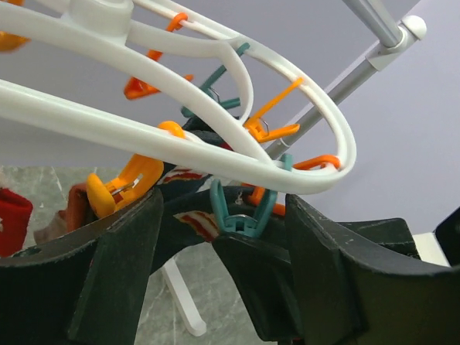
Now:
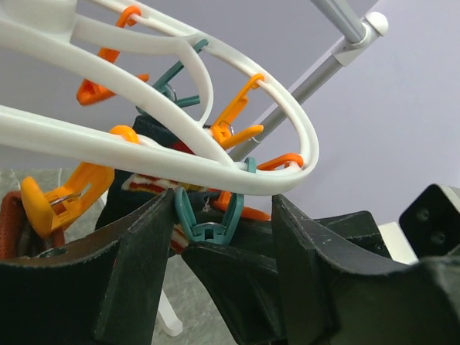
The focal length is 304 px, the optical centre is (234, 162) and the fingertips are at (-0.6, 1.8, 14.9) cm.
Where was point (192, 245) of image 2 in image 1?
[223, 235]
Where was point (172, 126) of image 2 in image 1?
[214, 124]
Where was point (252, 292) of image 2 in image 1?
[278, 288]
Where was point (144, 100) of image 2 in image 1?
[189, 99]
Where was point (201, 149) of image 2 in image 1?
[240, 146]
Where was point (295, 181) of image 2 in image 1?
[331, 182]
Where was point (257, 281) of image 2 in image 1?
[283, 276]
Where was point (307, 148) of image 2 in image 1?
[344, 150]
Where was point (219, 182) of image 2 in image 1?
[256, 179]
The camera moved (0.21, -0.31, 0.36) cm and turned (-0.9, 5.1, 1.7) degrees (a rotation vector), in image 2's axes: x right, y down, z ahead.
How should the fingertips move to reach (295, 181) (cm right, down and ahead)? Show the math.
In image 1: (331, 182)
Lens distortion: small
Corrected for the turn = (331, 182) rotated by (0.9, -5.1, -1.7) degrees = (302, 174)
Disparity in x = 302 - 295 = 7 px, too small to triangulate
Depth by eye ≈ 15.2 cm
Right of the camera = (x - centre x) * depth / focal length = (295 - 234) * 15.2 / 304 = 3.0 cm
Down from the camera = (y - centre y) * depth / focal length = (181 - 162) * 15.2 / 304 = 1.0 cm
From the fingertips = (right, down, depth) - fingertips = (3.0, 1.0, 15.2) - (-0.6, 1.8, 14.9) = (3.6, -0.8, 0.3) cm
If I closed now, would that point be between the fingertips? maybe
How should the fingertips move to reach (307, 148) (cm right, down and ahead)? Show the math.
In image 1: (344, 150)
Lens distortion: small
Corrected for the turn = (344, 150) rotated by (0.9, -5.1, -1.7) degrees = (314, 143)
Disparity in x = 314 - 307 = 7 px, too small to triangulate
Depth by eye ≈ 17.0 cm
Right of the camera = (x - centre x) * depth / focal length = (307 - 234) * 17.0 / 304 = 4.1 cm
Down from the camera = (y - centre y) * depth / focal length = (148 - 162) * 17.0 / 304 = -0.8 cm
From the fingertips = (right, down, depth) - fingertips = (4.1, -0.8, 17.0) - (-0.6, 1.8, 14.9) = (4.7, -2.6, 2.1) cm
If I closed now, would that point be between the fingertips? no
